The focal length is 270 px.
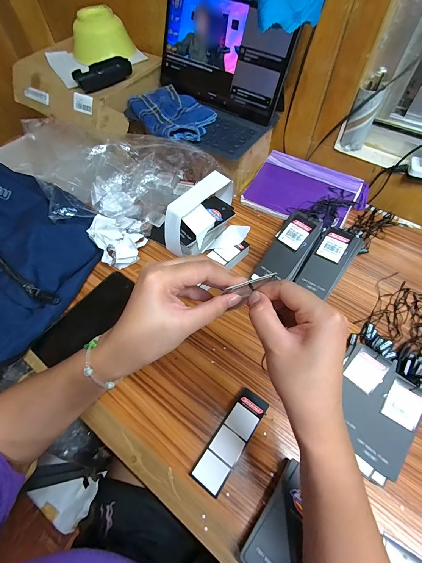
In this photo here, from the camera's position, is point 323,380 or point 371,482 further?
point 371,482

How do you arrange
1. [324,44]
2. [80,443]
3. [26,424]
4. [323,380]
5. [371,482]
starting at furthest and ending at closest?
[80,443] → [324,44] → [371,482] → [26,424] → [323,380]

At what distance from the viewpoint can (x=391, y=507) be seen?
0.307 metres

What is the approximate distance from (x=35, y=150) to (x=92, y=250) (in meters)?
0.314

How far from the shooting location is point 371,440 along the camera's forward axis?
12.62 inches

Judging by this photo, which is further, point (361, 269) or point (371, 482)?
point (361, 269)

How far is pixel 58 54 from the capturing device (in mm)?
611

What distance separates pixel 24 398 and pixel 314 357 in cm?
26.6

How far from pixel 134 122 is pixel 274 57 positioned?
0.310 m

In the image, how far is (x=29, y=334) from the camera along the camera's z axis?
39.2cm

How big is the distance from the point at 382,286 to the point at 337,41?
0.395 metres

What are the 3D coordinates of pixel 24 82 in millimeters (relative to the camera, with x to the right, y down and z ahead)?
(-398, -426, 579)

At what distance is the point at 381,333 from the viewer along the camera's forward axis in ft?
1.342

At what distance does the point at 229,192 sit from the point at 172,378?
32.6 centimetres

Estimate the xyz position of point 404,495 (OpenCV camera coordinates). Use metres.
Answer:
(0.221, 0.245, 0.311)

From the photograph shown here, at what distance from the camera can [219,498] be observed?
0.314m

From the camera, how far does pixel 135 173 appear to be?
514 mm

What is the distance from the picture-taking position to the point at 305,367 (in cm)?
18.5

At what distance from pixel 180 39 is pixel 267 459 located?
28.37 inches

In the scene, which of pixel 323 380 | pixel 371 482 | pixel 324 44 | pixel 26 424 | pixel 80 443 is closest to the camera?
pixel 323 380

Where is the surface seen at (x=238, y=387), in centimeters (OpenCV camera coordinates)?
(3.8, 14.6, 37.4)

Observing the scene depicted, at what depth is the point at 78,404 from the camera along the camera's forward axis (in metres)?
0.262

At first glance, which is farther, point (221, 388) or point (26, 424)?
point (221, 388)
